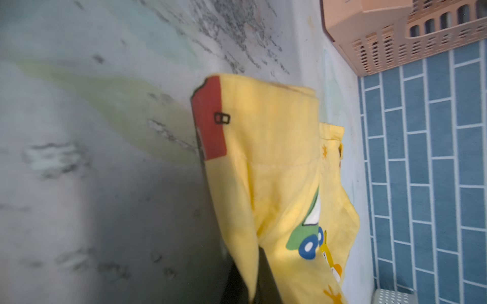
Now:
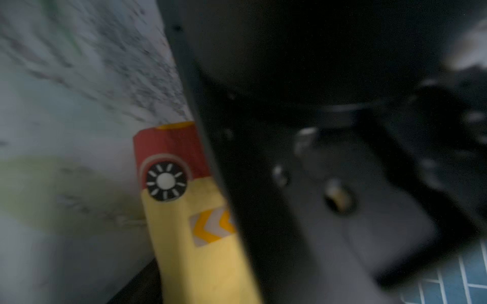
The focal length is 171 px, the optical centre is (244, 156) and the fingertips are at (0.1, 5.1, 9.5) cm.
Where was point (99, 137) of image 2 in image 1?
[176, 66]
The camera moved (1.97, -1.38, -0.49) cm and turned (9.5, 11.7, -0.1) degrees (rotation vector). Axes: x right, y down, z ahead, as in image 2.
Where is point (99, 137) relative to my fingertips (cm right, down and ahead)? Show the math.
Match in image 1: (176, 66)
Lens distortion: small, but non-square pixels can throw off triangulation
Estimated depth: about 8.0 cm
Right of the camera = (x - centre x) * depth / focal length = (99 - 244) * 8.0 / 171 = -6.8 cm
Down from the camera = (y - centre y) * depth / focal length = (137 - 156) * 8.0 / 171 = -0.9 cm
Offset = (right, down, depth) - fingertips = (-6.8, -0.9, 8.0) - (0.1, 5.1, 9.5) = (-6.9, -6.0, -1.5) cm
Would the fingertips close on that exact spot? no
